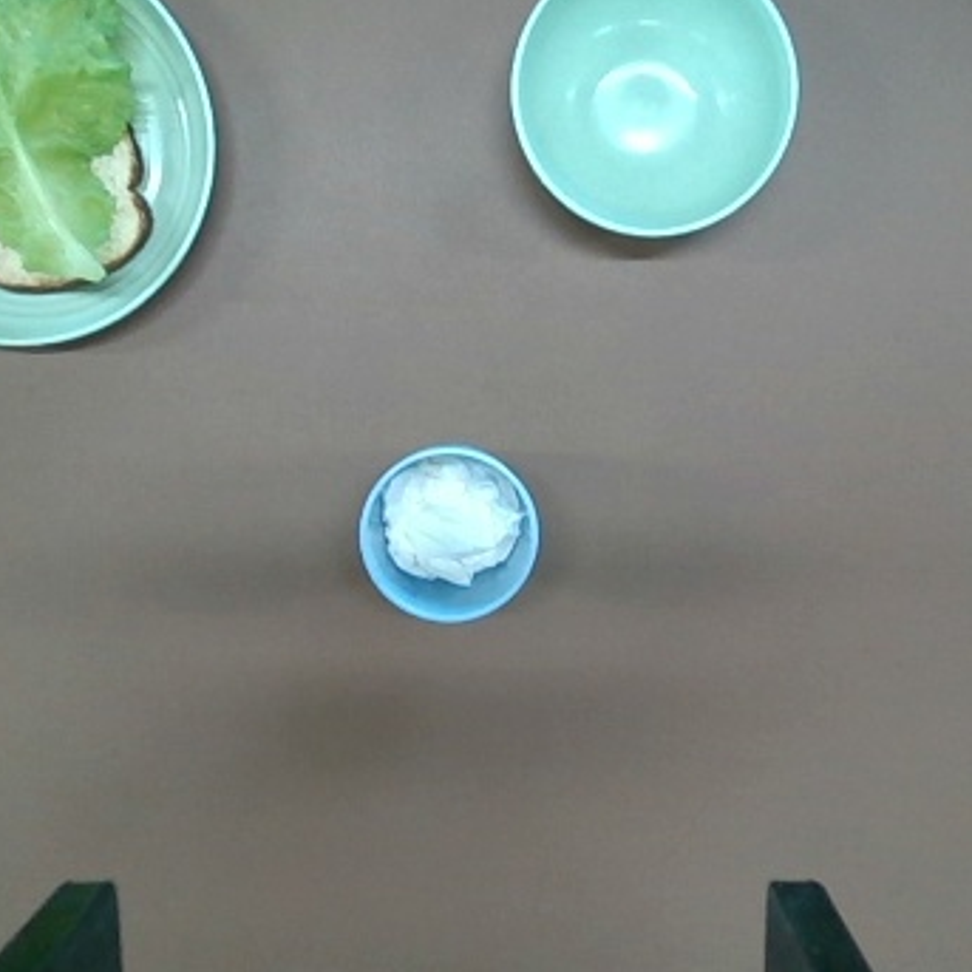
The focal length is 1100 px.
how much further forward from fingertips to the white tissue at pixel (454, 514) Approximately 0.36 metres.
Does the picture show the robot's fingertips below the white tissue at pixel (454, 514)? Yes.
